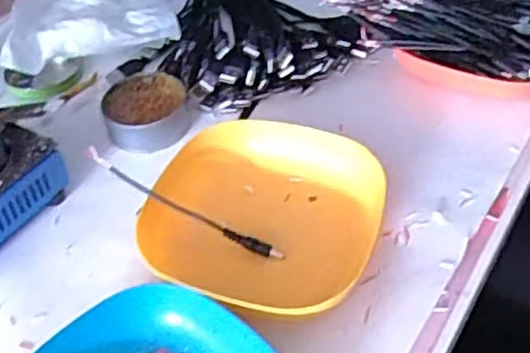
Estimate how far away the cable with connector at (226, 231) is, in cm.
41.7
